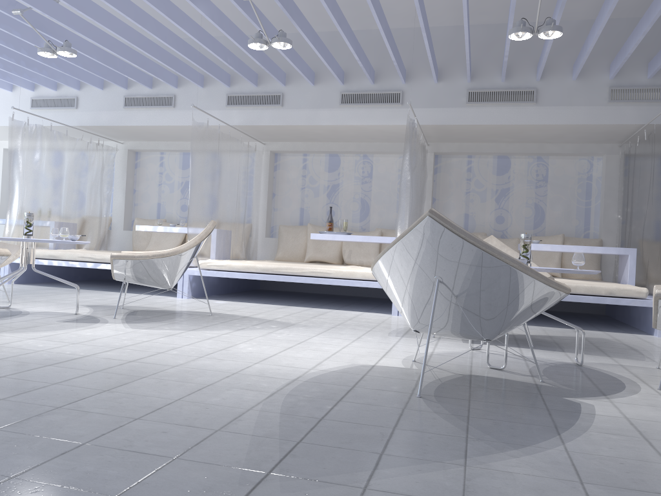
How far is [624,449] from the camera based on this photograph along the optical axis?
1.76 m

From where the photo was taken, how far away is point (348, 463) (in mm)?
1523

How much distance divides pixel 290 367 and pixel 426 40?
348 cm

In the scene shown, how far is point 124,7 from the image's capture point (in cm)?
480

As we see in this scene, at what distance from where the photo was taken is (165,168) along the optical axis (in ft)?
27.5

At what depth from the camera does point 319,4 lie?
587 centimetres

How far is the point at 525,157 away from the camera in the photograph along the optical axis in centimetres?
713

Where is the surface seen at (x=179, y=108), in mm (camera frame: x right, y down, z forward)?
(-1847, -1705, 7016)

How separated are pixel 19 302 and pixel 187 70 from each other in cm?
322

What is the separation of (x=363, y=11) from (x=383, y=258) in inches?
166

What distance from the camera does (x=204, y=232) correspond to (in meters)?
4.39

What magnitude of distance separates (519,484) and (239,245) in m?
5.95

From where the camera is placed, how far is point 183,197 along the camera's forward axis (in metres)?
8.31

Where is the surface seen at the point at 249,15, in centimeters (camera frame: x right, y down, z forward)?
(-67, -192, 473)

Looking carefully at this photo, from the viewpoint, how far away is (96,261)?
240 inches

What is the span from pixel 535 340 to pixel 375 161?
404 cm

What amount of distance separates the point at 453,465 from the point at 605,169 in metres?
6.14

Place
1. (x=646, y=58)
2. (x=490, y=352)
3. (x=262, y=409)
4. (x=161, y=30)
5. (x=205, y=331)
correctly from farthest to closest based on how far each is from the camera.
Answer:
(x=646, y=58) > (x=161, y=30) > (x=205, y=331) > (x=490, y=352) > (x=262, y=409)

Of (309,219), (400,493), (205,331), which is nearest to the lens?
(400,493)

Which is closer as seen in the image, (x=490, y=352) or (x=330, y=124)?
(x=490, y=352)

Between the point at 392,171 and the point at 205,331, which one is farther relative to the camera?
the point at 392,171

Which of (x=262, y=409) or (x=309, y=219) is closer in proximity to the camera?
(x=262, y=409)

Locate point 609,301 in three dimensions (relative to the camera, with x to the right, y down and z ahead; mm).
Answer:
(2347, 449, 4824)
